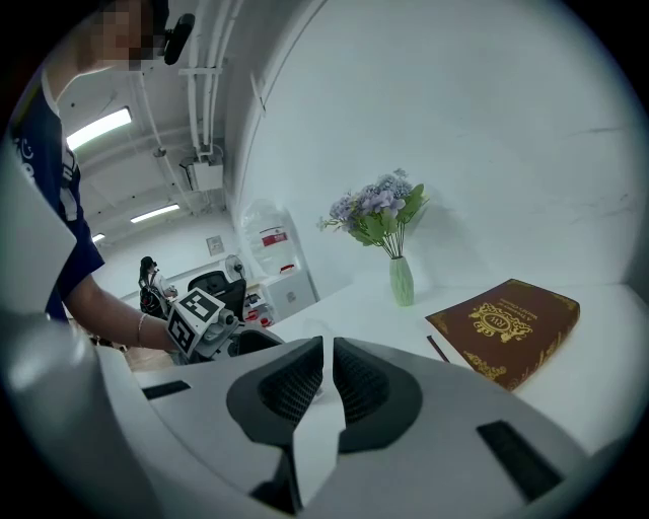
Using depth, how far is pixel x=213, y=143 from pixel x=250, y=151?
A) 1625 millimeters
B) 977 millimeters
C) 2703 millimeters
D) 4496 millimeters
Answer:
A) 1625 millimeters
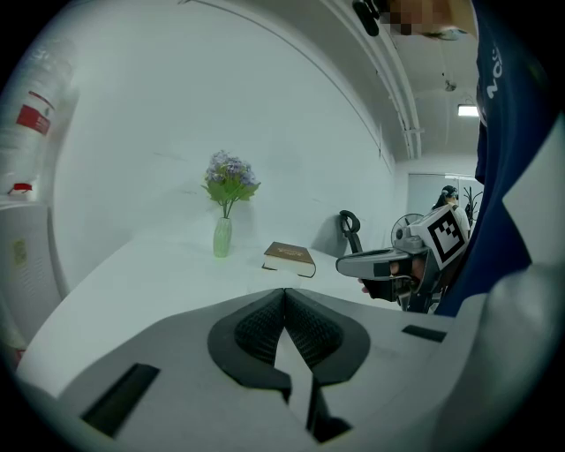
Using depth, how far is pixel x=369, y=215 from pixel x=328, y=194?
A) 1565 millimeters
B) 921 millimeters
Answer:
B) 921 millimeters
